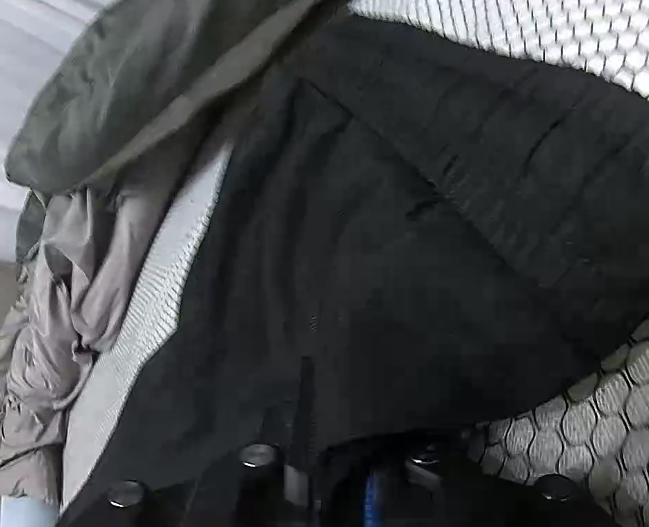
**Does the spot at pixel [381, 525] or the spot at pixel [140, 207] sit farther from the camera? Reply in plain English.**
The more distant is the spot at pixel [140, 207].

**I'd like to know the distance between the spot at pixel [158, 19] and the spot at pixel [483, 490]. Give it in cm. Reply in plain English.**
It's about 49.7 centimetres.

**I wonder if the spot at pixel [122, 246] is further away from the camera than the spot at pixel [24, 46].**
No.

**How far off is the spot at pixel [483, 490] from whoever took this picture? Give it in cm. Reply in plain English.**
The spot at pixel [483, 490] sits about 6.7 centimetres away.

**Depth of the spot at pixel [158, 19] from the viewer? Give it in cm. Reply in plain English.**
Roughly 39.1 centimetres.

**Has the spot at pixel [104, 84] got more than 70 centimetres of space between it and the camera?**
No.

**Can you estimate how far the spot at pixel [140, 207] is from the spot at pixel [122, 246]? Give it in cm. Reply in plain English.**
Roughly 7.3 centimetres in a straight line.

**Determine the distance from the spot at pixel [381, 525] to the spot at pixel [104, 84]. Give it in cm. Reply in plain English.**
Close to 56.3 centimetres.

